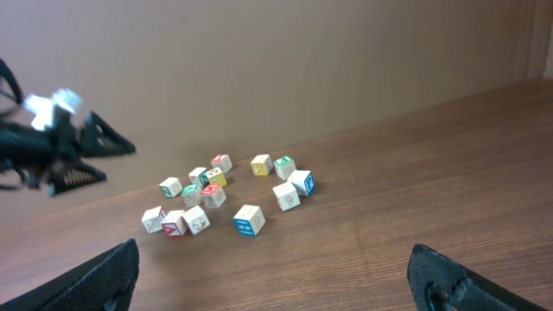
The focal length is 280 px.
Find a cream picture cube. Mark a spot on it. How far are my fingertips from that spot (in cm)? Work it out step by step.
Where the fingertips would meet: pixel (273, 257), depth ≈ 9.5 cm
Cream picture cube: pixel (285, 190), depth ≈ 42.4 cm
Forward = object depth − fingertip depth = 42.4 − 9.5 = 32.9 cm
Right of the fingertips ≈ 1.8 cm
Down from the fingertips ≈ 1.9 cm
Straight-line distance = √(forward² + right² + down²) = √(32.9² + 1.8² + 1.9²) = 33.0 cm
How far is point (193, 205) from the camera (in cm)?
52.0
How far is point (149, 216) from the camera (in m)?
0.477
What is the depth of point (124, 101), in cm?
58.5
